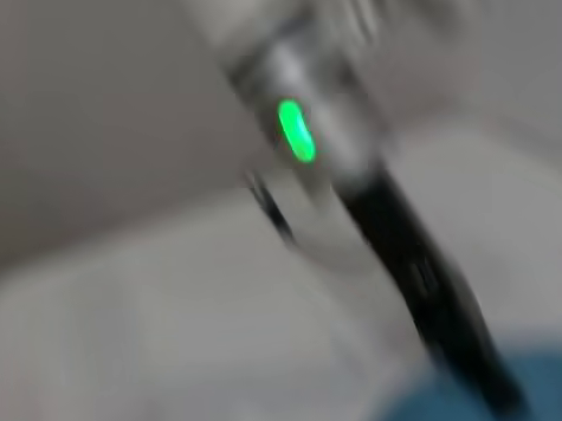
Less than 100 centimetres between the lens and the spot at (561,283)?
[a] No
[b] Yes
[b] Yes
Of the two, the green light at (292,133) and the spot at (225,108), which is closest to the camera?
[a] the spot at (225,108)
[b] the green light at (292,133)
[b] the green light at (292,133)
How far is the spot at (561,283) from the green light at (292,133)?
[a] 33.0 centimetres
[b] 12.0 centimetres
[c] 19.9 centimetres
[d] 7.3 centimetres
[a] 33.0 centimetres
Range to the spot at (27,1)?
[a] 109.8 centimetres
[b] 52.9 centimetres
[a] 109.8 centimetres
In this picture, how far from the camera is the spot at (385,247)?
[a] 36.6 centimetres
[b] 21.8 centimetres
[a] 36.6 centimetres
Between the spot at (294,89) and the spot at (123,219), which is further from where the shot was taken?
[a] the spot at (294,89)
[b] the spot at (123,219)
[b] the spot at (123,219)
